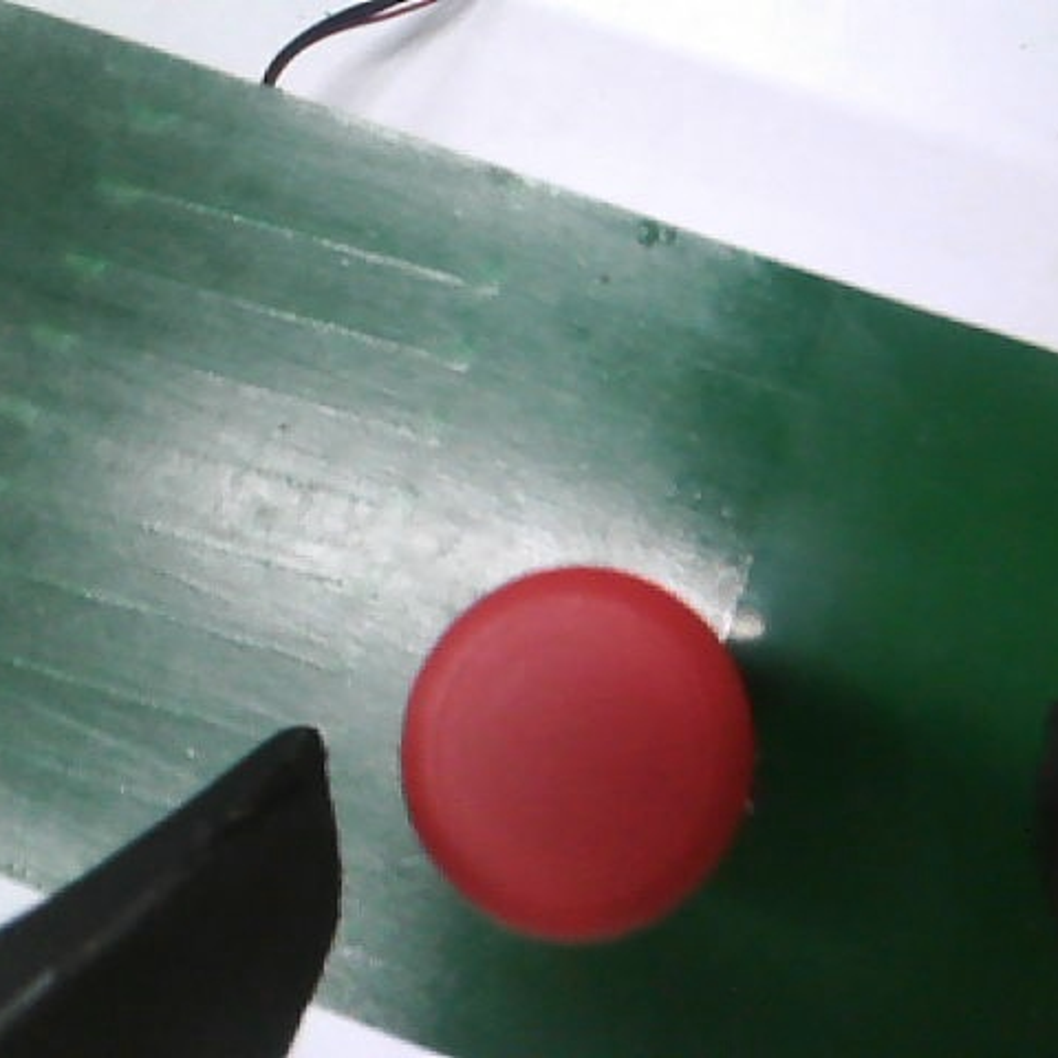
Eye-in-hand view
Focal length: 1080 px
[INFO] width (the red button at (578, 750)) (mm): 36
